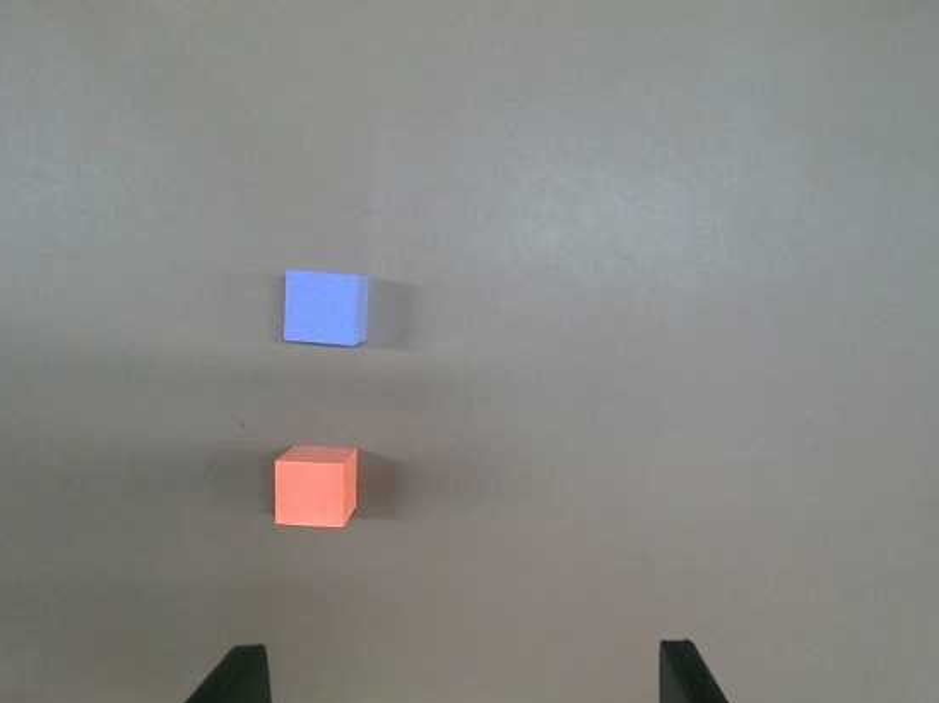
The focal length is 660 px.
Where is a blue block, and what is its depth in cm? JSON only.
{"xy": [324, 303], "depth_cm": 56.2}
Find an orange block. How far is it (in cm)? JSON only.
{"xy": [317, 478], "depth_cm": 59.0}
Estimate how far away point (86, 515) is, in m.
0.66
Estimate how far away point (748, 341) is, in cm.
63.0
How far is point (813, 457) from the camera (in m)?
0.66
